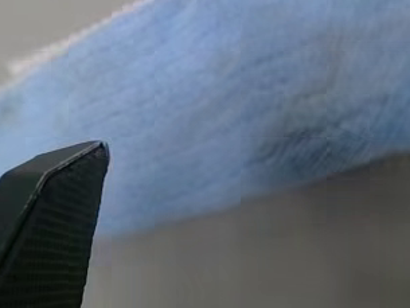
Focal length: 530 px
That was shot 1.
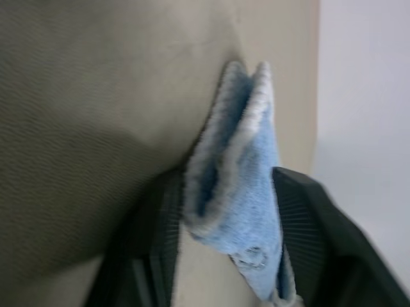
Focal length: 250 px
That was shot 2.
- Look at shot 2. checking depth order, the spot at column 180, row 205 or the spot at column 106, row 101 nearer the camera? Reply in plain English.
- Pretty sure it's the spot at column 106, row 101.
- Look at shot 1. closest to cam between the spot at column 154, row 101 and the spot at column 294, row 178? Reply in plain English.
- Pretty sure it's the spot at column 294, row 178.
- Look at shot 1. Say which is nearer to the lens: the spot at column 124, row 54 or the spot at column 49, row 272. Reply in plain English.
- That would be the spot at column 49, row 272.
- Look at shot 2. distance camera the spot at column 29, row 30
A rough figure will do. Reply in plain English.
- 5 cm from the camera.
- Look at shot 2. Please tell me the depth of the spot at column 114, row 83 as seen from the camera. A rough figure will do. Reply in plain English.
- I'd estimate 7 cm.
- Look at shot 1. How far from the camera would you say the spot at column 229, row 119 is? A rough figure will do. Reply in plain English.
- About 16 cm.
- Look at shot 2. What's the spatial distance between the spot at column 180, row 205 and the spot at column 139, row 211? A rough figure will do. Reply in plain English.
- Somewhere around 2 cm.
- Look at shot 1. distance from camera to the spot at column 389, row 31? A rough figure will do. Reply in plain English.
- Approximately 13 cm.
